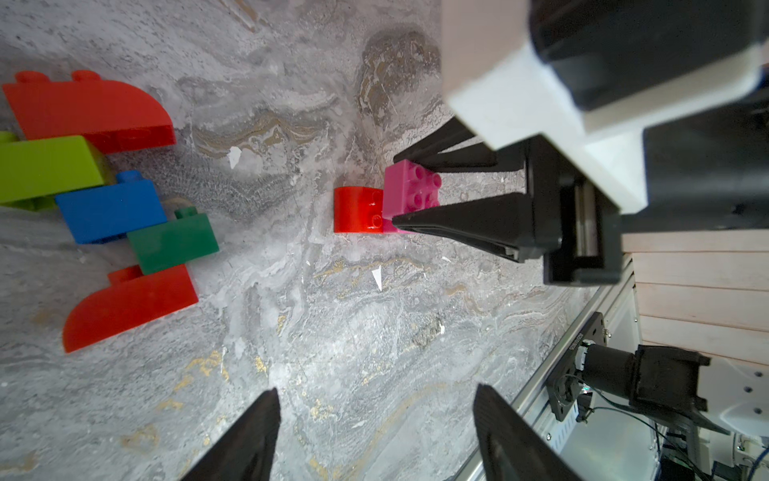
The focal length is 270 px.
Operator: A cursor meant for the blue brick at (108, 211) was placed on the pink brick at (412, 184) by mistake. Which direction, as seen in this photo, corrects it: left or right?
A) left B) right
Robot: A
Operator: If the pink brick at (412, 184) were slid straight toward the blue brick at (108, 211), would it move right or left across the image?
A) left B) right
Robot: A
